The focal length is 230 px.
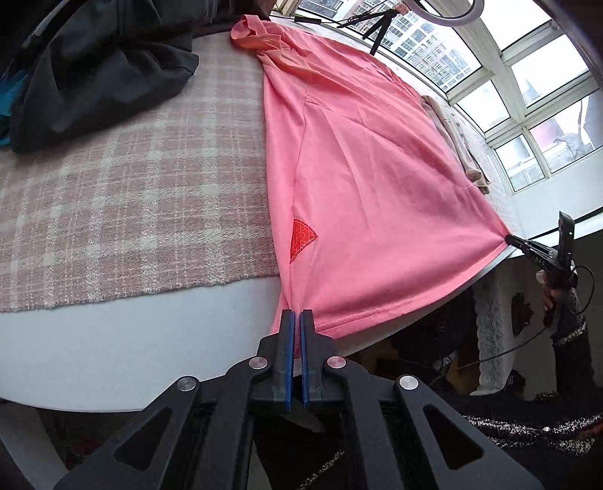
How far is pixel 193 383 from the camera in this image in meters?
0.06

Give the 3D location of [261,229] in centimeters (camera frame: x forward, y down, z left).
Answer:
(19.3, -2.1, 3.1)

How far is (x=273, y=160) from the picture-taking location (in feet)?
0.56

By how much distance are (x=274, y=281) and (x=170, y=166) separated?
0.452 ft

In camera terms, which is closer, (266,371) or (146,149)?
(266,371)

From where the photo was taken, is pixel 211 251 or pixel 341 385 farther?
pixel 211 251

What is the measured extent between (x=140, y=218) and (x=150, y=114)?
127 millimetres

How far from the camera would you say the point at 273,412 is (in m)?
0.06

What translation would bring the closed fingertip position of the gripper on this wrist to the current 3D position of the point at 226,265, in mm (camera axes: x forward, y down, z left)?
(42, -26, 55)

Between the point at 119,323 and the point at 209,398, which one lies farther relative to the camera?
the point at 119,323

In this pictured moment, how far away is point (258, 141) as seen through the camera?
0.22 metres

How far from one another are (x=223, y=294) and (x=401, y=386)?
138 millimetres

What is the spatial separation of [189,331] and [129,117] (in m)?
0.22

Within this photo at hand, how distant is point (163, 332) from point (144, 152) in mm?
159

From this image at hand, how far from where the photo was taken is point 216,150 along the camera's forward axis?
0.645ft

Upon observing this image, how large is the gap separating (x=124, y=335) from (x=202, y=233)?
10.1cm

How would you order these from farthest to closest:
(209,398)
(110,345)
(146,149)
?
(146,149) → (110,345) → (209,398)

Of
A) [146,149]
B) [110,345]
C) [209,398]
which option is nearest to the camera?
[209,398]

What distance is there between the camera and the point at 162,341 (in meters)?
0.14

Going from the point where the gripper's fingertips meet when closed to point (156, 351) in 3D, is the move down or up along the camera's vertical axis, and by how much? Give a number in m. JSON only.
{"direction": "down", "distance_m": 0.035}

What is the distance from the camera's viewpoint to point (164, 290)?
147 millimetres

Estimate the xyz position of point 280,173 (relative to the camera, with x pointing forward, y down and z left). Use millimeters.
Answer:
(169, -61, 14)

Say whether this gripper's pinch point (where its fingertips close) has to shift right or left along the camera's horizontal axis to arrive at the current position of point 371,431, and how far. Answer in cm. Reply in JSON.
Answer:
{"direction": "right", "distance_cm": 1.9}

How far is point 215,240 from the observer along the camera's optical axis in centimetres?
17.4

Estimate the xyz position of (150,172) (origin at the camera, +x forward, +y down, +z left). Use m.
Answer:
(0.164, -0.072, 0.130)

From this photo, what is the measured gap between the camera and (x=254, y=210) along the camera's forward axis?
19.5cm

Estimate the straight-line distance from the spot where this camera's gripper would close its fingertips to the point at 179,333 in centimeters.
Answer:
8.9
